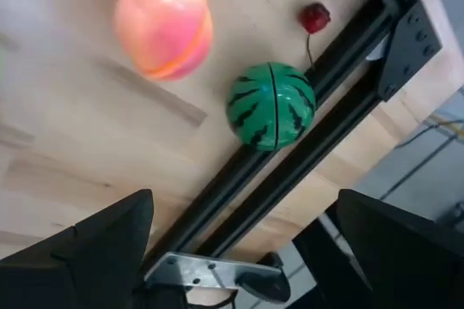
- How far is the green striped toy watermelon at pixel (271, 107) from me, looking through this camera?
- Approx. 6.8 inches.
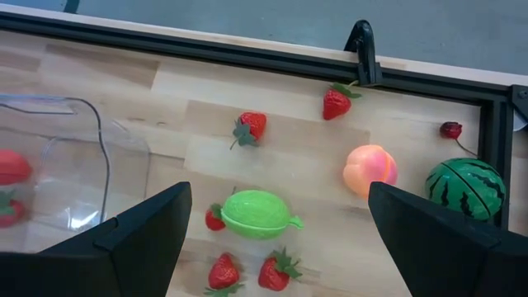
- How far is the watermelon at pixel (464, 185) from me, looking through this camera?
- Approx. 9.3 inches.
